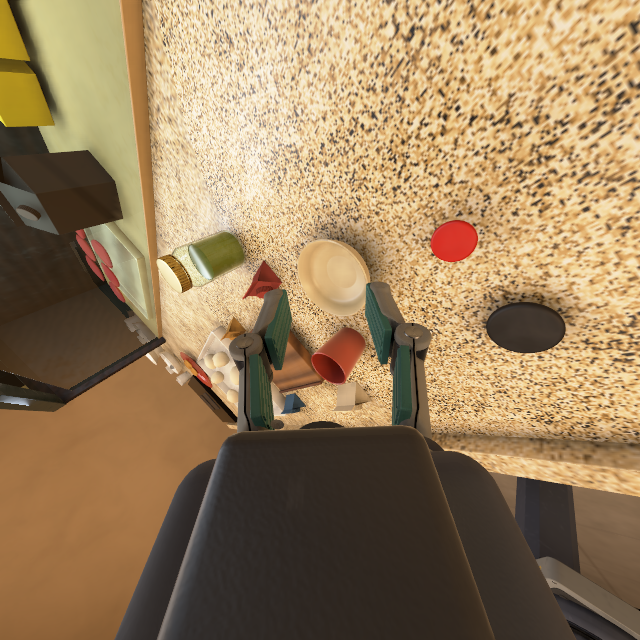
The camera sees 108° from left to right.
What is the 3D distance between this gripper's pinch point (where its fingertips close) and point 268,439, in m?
0.104

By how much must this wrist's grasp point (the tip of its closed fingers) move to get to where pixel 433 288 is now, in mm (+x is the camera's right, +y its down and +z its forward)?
(125, -33, 128)

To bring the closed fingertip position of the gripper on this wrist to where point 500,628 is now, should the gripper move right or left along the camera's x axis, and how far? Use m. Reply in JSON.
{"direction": "right", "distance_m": 0.021}

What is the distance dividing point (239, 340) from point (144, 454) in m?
2.814

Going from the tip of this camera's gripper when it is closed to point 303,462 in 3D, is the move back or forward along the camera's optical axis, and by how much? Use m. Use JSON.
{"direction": "back", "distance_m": 0.105}

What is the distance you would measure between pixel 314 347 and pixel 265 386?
0.387 meters

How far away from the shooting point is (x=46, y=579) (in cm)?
162.7

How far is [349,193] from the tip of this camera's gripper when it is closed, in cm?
18.8

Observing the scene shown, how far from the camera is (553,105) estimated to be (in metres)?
0.150

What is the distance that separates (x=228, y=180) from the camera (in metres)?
0.358

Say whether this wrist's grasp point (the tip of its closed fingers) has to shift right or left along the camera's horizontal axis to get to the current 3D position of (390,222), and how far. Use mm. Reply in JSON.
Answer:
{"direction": "right", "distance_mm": 72}

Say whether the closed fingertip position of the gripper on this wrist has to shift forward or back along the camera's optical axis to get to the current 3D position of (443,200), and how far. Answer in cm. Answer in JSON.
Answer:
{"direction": "forward", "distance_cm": 7.6}

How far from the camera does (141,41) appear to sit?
30.4 centimetres

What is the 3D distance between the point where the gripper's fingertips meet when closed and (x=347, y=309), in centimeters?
19.3

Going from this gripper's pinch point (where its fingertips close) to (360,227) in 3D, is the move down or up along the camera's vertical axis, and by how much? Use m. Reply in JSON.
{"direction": "up", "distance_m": 0.107}

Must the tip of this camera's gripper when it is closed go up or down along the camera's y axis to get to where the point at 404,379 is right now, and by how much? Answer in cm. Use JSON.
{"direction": "down", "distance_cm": 2.4}

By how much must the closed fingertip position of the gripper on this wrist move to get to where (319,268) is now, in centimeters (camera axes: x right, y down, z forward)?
(-0.5, -7.2, 19.9)

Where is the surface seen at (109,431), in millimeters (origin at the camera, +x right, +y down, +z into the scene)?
(-1858, 984, 2035)

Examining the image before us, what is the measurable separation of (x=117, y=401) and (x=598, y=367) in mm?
2947

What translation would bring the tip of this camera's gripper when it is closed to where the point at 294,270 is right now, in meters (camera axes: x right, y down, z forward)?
(-0.047, -0.079, 0.248)
